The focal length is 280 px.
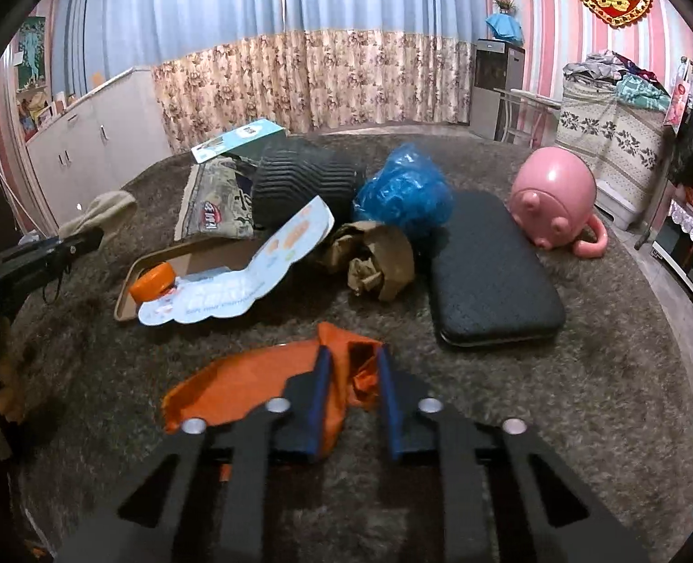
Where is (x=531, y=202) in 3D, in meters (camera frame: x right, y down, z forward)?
(0.139, -0.060, 0.172)

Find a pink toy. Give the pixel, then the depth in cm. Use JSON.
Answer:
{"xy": [551, 200], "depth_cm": 16.1}

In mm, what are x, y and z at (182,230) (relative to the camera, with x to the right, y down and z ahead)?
(-113, -35, 167)

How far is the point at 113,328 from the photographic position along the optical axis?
156 millimetres

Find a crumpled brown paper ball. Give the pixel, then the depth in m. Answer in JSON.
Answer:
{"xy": [374, 258], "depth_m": 0.158}

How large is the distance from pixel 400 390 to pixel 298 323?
82 millimetres

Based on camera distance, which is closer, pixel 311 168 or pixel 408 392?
pixel 408 392

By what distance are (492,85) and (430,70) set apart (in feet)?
1.91

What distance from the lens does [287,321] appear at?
0.16m

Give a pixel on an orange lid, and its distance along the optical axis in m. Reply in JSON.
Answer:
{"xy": [153, 279], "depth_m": 0.160}

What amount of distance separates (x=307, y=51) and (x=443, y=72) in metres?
1.26

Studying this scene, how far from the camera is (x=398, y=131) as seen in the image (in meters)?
2.13

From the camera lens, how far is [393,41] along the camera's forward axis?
1.70 m

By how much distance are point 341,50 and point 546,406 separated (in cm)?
248.0

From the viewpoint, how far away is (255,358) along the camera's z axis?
0.13 metres

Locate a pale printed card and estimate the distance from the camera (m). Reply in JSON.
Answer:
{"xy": [243, 273], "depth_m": 0.177}

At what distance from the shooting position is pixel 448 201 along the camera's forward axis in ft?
0.50

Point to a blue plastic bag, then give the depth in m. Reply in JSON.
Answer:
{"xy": [405, 195], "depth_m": 0.140}

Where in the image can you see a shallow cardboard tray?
[173, 259]

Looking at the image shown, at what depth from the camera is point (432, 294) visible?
0.16 metres

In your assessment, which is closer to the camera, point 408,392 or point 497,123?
point 408,392

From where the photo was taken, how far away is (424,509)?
8.1 cm

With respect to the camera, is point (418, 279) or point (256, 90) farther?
point (256, 90)
